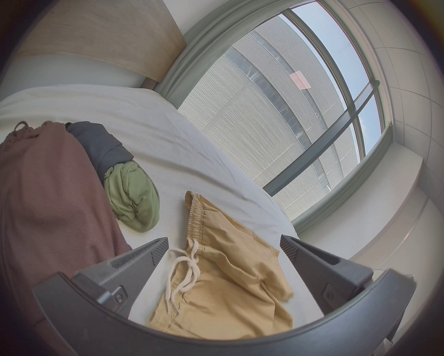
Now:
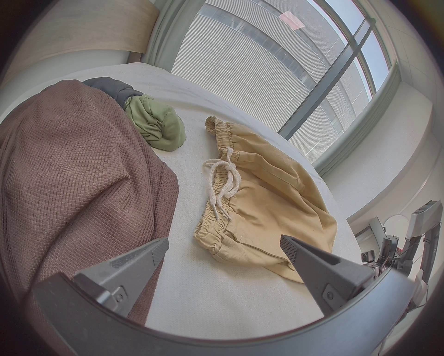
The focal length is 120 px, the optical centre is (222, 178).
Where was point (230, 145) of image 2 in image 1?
[198, 237]
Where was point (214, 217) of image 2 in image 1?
[165, 309]
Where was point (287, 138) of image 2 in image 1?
[272, 194]
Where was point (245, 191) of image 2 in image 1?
[202, 283]
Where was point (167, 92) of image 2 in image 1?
[161, 141]
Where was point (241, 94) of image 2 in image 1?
[238, 146]
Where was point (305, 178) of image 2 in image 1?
[268, 272]
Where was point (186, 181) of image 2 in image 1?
hidden
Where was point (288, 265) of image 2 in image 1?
hidden
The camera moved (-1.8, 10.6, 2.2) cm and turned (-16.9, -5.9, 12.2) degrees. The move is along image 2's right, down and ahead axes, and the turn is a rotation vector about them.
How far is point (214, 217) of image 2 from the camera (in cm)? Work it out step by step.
Same point in image 1: (165, 309)
Lens distortion: too large to triangulate
Depth: about 13.0 cm
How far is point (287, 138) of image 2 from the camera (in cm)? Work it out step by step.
Same point in image 1: (272, 194)
Lens distortion: too large to triangulate
Depth: about 127.9 cm
